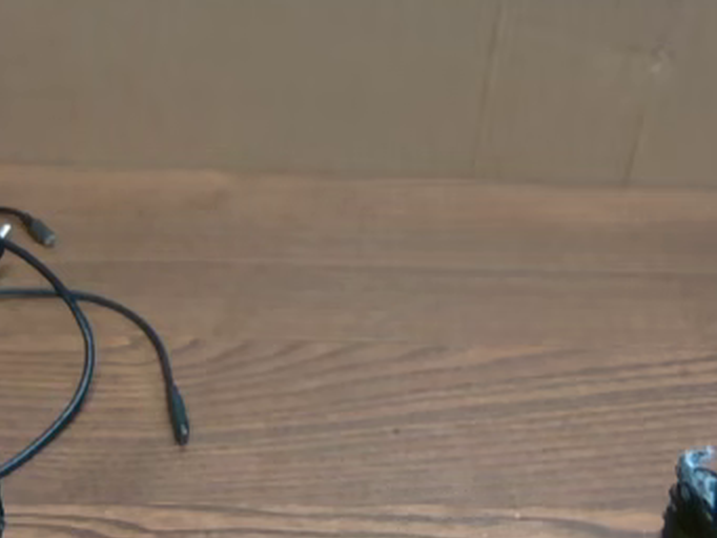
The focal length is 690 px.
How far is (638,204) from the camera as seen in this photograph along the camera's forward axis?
23.55 inches

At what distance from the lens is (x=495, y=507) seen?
309 millimetres

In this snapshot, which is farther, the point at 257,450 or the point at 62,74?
the point at 62,74

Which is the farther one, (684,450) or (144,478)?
(684,450)

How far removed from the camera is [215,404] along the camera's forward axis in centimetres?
35.3

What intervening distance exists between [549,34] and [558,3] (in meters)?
0.025

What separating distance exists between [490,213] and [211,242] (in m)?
0.230

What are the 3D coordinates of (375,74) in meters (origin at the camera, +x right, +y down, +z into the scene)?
(0.014, -0.166, 0.578)

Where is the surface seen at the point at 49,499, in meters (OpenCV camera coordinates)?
(-0.135, 0.101, 0.296)

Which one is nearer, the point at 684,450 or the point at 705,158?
the point at 684,450

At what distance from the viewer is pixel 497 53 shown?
1.884 ft

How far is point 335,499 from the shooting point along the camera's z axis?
0.306 m

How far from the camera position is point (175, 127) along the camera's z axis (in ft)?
1.945

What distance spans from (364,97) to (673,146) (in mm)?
288

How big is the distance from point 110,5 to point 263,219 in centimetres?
21.3

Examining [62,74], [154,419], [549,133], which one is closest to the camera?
[154,419]

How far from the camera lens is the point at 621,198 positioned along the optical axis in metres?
0.610

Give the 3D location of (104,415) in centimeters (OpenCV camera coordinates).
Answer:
(-12.8, 7.4, 34.2)

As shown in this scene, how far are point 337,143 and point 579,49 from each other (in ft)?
0.724

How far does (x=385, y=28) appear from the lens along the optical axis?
21.95 inches

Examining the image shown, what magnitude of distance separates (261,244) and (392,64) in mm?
198

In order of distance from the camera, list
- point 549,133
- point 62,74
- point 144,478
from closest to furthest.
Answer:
point 144,478 → point 62,74 → point 549,133

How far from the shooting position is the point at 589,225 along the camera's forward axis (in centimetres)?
55.7
